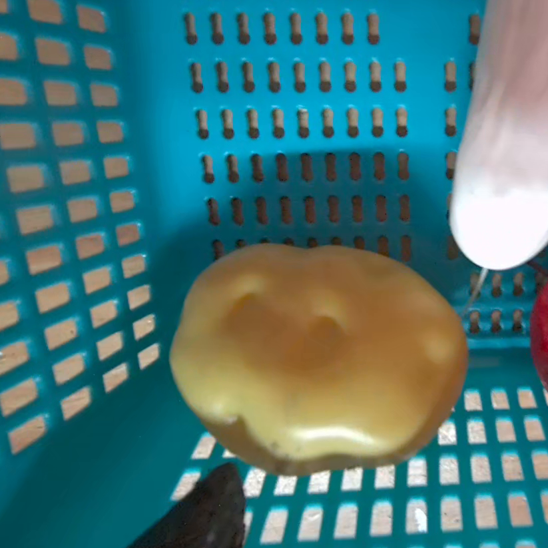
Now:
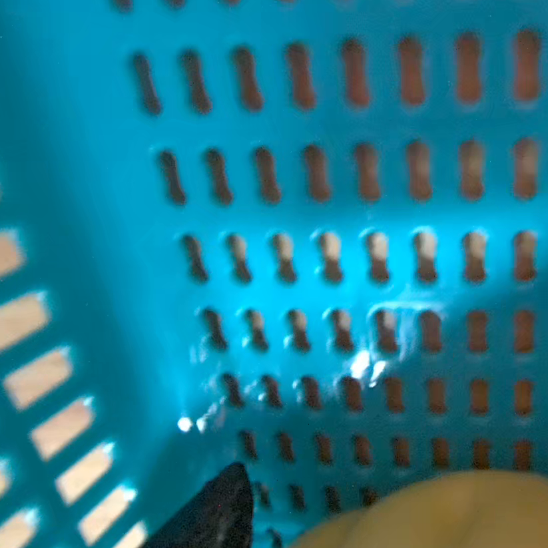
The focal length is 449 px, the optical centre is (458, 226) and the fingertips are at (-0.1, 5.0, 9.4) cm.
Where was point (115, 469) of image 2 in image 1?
[141, 241]
